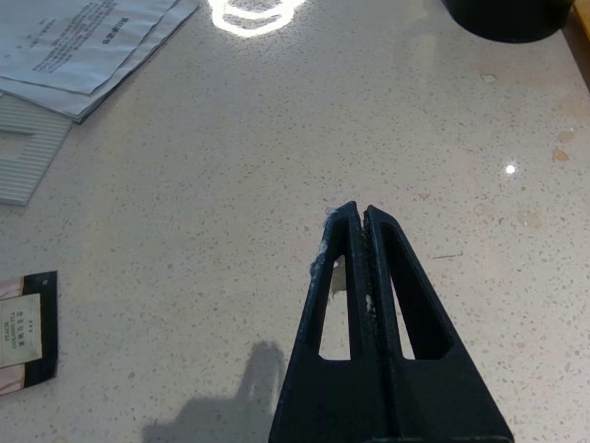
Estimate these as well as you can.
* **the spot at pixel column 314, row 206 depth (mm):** 390
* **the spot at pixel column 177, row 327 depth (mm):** 342
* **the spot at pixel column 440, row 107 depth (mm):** 441
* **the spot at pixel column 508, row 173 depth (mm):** 394
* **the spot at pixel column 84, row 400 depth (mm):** 318
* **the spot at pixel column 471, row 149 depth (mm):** 411
